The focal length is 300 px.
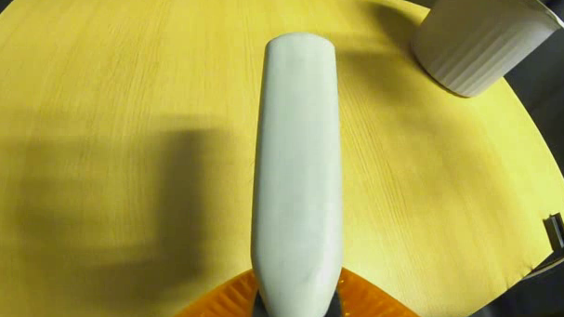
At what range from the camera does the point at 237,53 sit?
348 millimetres

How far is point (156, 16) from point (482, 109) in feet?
1.902

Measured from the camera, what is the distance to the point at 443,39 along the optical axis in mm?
388

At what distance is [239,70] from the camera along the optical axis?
0.333 m

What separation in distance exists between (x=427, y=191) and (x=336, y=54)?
253mm

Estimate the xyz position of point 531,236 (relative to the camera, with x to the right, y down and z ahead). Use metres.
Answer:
(0.391, 0.154, 0.334)

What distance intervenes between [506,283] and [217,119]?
1.423 ft

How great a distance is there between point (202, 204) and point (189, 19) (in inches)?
11.50

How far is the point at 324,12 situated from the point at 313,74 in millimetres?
418

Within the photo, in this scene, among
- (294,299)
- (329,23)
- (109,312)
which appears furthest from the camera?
(329,23)

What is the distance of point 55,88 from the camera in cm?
24.7

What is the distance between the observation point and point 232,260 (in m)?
0.225

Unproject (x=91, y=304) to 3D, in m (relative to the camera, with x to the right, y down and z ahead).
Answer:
(-0.148, 0.133, 0.170)

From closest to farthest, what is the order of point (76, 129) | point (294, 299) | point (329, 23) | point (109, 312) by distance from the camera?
point (294, 299)
point (109, 312)
point (76, 129)
point (329, 23)

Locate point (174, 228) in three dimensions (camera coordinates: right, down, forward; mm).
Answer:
(-87, 65, 225)

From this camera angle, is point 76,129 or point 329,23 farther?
point 329,23

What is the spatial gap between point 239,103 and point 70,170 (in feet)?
0.619

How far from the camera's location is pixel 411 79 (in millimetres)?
428

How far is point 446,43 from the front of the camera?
38.7 centimetres

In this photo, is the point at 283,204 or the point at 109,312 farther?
the point at 109,312

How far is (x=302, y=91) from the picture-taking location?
4.99 inches

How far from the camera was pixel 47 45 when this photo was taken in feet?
0.881

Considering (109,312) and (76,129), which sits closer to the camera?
(109,312)
